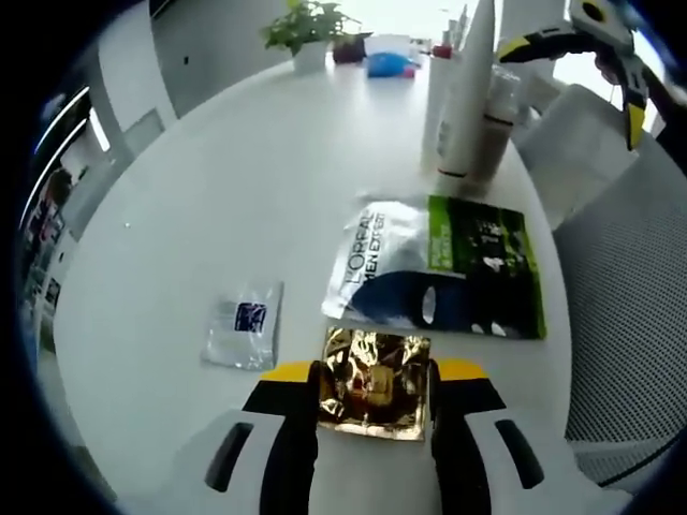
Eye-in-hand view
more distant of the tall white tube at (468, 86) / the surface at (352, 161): The surface at (352, 161)
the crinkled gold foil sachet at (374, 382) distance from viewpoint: 0.115 metres
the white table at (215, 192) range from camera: 0.217 metres
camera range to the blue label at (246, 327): 0.134 metres
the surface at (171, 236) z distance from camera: 0.187 metres
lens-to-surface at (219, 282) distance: 0.155 metres
